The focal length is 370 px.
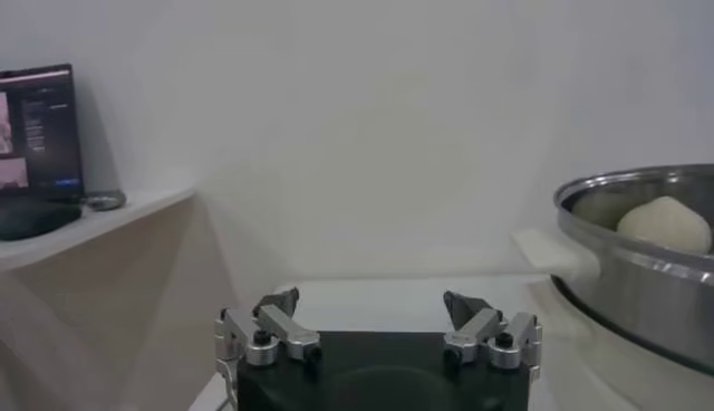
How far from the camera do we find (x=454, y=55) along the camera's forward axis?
608mm

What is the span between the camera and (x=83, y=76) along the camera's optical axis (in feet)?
2.399

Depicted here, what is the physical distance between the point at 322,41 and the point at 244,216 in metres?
0.367

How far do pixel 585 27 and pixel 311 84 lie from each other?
1.481 ft

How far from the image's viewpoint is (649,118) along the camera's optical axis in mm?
585

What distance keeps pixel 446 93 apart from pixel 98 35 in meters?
0.674

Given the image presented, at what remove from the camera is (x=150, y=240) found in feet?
2.644

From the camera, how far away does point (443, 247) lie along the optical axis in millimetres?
693

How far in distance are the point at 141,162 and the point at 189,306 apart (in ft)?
1.099

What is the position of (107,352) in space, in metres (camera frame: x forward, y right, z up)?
(0.919, -0.636, -0.366)

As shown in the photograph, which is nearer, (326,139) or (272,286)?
(326,139)

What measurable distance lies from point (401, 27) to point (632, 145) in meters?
0.429

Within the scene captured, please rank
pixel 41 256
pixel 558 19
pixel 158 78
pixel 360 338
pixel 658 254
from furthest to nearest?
pixel 158 78 → pixel 558 19 → pixel 41 256 → pixel 658 254 → pixel 360 338

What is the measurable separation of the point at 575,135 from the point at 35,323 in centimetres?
130.6

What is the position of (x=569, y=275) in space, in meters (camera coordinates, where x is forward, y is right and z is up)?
(0.280, 0.162, -0.052)

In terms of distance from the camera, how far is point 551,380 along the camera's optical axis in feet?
1.388

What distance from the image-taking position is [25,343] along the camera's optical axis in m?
0.961

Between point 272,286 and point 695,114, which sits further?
point 272,286

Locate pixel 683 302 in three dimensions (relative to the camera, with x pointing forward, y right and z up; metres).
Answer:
(0.221, 0.197, -0.058)

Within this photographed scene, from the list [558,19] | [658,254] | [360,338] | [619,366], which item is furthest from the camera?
[558,19]

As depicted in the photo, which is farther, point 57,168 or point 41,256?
point 57,168

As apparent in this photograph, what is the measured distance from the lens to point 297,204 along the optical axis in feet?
2.370

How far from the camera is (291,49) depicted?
650 mm
